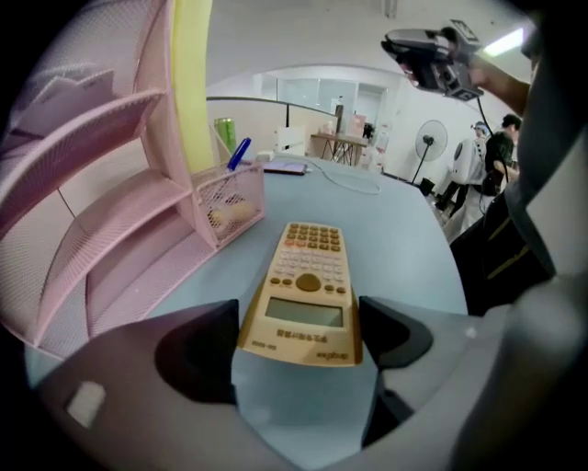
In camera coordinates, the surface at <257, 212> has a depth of 18.8 centimeters.
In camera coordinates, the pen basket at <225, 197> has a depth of 13.1 centimeters.
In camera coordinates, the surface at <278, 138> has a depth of 61.8 centimeters.
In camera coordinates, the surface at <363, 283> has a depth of 13.4 centimeters.
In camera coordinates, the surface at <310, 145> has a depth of 138.4 centimeters.
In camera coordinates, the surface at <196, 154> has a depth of 12.5 centimeters.
